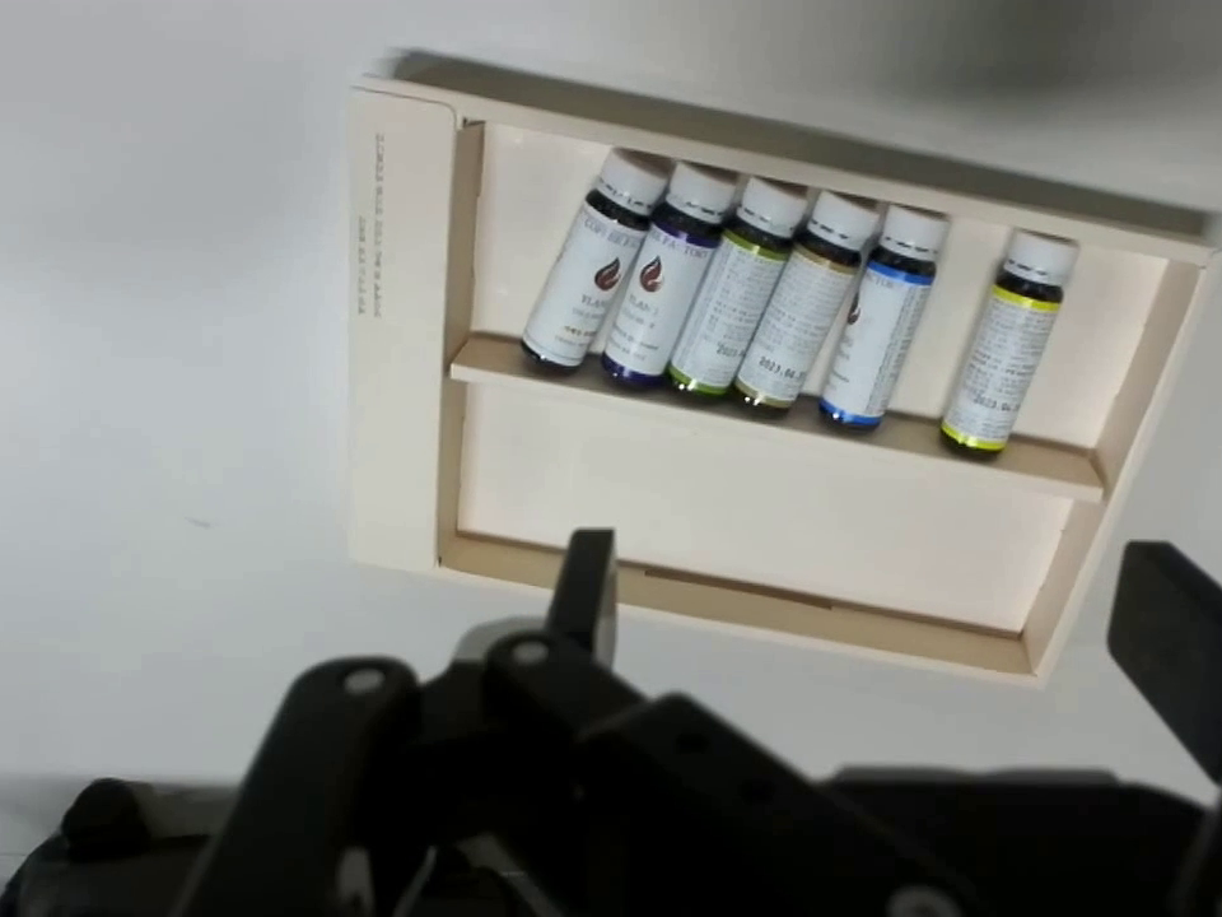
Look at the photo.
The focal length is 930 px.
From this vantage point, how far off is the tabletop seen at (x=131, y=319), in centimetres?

36.1 centimetres

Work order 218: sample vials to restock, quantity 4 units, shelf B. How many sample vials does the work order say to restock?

The work order says to restock 4 units.

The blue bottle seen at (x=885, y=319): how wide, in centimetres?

2.3 centimetres

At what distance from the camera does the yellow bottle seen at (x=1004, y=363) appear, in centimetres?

32.5 centimetres

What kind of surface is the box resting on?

A plain white surface

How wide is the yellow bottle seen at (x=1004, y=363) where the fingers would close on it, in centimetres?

2.5 centimetres

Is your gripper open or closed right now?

Open

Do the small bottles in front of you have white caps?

Yes, the small bottles all have white caps.

